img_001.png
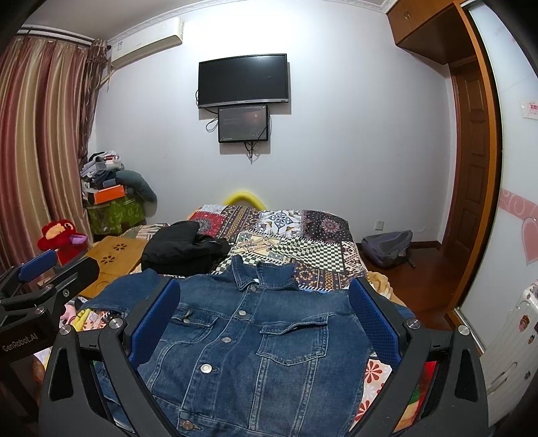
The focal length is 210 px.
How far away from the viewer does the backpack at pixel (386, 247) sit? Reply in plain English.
The photo places the backpack at pixel (386, 247) at a depth of 4.7 ft.
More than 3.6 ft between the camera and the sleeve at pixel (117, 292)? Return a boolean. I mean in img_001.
false
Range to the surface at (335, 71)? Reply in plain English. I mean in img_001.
The surface at (335, 71) appears at a camera distance of 4.1 ft.
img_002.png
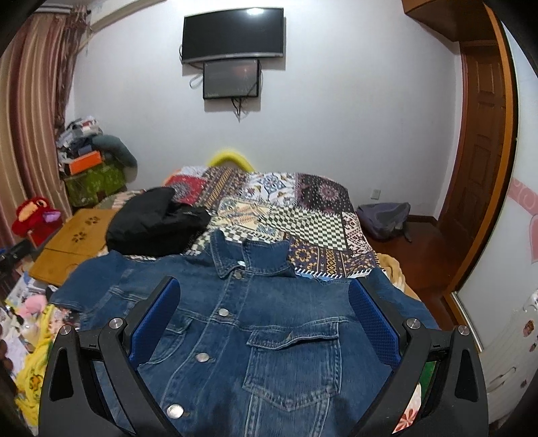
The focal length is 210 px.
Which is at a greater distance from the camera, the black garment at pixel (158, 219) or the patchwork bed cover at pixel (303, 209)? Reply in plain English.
Checking the black garment at pixel (158, 219) against the patchwork bed cover at pixel (303, 209), the farther from the camera turns out to be the patchwork bed cover.
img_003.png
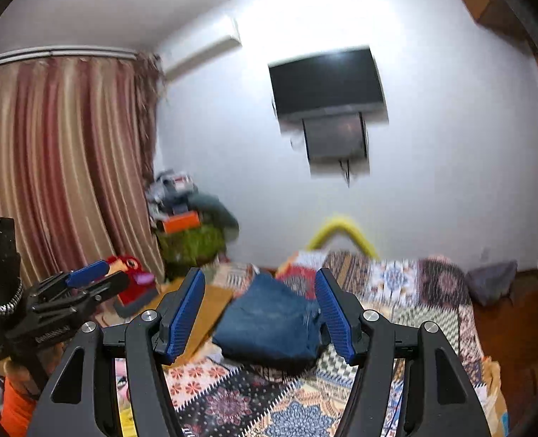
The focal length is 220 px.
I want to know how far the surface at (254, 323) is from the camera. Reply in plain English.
The distance from the camera to the surface at (254, 323) is 1.5 ft.
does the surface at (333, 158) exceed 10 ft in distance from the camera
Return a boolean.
false
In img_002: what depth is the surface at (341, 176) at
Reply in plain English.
Looking through the camera, the surface at (341, 176) is about 5.1 ft away.
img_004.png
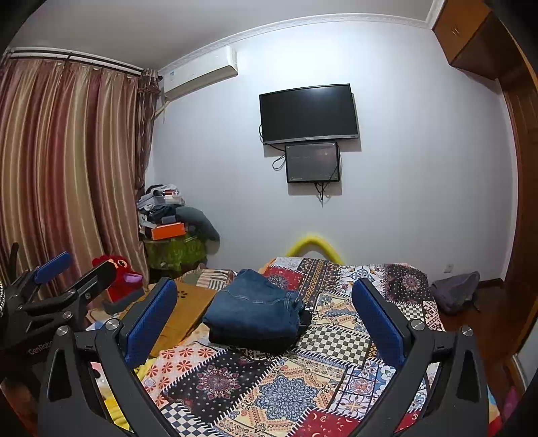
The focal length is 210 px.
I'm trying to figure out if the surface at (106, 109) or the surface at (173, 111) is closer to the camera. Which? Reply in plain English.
Between the surface at (173, 111) and the surface at (106, 109), the nearer to the camera turns out to be the surface at (106, 109).
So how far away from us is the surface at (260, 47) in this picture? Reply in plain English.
Relative to the camera, the surface at (260, 47) sits at a depth of 4.5 ft.
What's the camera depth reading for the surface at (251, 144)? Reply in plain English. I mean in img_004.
By my estimate, the surface at (251, 144) is 5.3 ft from the camera.
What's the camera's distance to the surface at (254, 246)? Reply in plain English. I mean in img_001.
The surface at (254, 246) has a depth from the camera of 2.3 ft.
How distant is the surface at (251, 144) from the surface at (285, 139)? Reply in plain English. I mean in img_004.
The distance separating the surface at (285, 139) and the surface at (251, 144) is roughly 1.0 ft.
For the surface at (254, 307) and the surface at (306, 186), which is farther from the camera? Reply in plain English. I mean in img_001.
Looking at the surface at (254, 307) and the surface at (306, 186), the one further back is the surface at (306, 186).
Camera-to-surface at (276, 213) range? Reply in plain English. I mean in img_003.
The surface at (276, 213) sits 5.5 ft from the camera.
